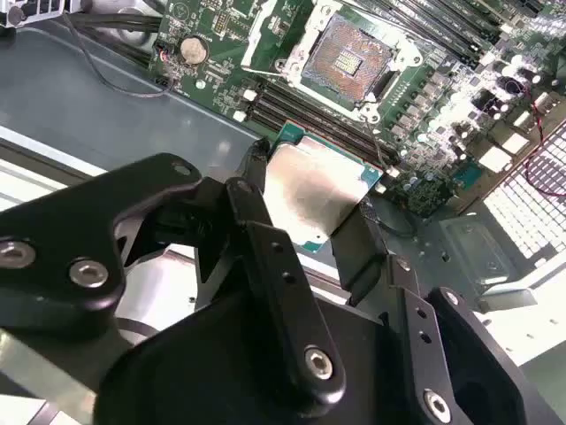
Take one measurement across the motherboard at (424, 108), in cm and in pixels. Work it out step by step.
Physical span ≈ 28.6 cm
Opposite edges: (209, 108), (552, 108)
Apparent span = 552 - 209 = 343 px
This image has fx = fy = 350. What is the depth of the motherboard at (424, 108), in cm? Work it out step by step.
Depth = focal length * physical span / apparent span = 350 * 28.6 / 343 = 29.2 cm
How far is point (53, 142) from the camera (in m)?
0.177
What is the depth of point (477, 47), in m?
0.267
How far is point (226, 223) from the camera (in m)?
0.104
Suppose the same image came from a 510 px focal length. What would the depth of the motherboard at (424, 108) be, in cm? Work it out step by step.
Depth = focal length * physical span / apparent span = 510 * 28.6 / 343 = 42.5 cm
